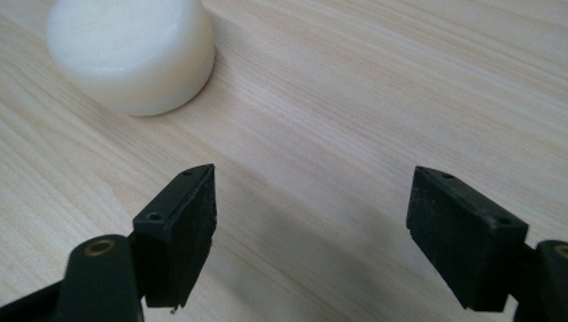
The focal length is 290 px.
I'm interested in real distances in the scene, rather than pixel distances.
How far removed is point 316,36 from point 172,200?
0.379ft

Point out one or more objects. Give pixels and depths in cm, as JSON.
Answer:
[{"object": "puck", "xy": [130, 51], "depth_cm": 11.0}]

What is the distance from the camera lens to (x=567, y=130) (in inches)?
5.01

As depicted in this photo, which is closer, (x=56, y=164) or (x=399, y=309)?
(x=399, y=309)

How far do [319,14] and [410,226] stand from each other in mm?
115

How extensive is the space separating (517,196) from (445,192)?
0.069 metres

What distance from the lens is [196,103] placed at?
0.142 m

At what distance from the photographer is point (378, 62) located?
0.468ft

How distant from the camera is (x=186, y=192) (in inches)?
3.02

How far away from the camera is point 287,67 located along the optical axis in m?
0.145

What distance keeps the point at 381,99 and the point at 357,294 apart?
0.085 metres

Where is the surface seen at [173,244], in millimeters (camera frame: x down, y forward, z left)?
(19, 66, 25)

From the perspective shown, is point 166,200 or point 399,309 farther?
point 399,309

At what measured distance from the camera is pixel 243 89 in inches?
5.62

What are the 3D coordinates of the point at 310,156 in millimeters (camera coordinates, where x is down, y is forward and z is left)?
(-2, 130, -12)

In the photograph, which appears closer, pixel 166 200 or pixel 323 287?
pixel 166 200

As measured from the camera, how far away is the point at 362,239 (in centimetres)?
11.8

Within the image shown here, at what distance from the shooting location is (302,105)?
0.138 meters
